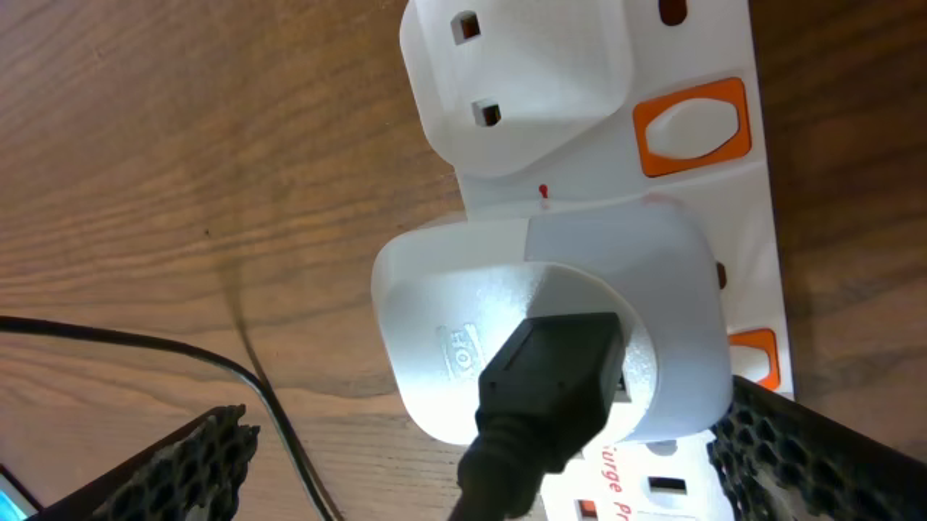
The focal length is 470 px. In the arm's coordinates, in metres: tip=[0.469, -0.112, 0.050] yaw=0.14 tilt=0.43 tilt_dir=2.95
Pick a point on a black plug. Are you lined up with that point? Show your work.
Black plug: pixel (552, 375)
Going straight down, the gripper lands at: (463, 423)
Offset right in the picture ≈ 0.022 m
Offset up in the picture ≈ 0.030 m
Picture right, in the arm's axes = (cos(yaw), sin(yaw)) = (cos(0.14), sin(0.14)) = (0.990, 0.140)
Picture up, in the arm's axes = (-sin(yaw), cos(yaw)) = (-0.140, 0.990)
Move = offset right × picture right + offset up × picture up = 0.022 × (0.990, 0.140) + 0.030 × (-0.140, 0.990) = (0.018, 0.033) m
Goal = tip + move = (0.469, -0.112) + (0.018, 0.033) = (0.487, -0.079) m
Distance to move = √(0.018² + 0.033²) = 0.038 m
Lined up (within 0.02 m)? 0.038 ≥ 0.02, so no
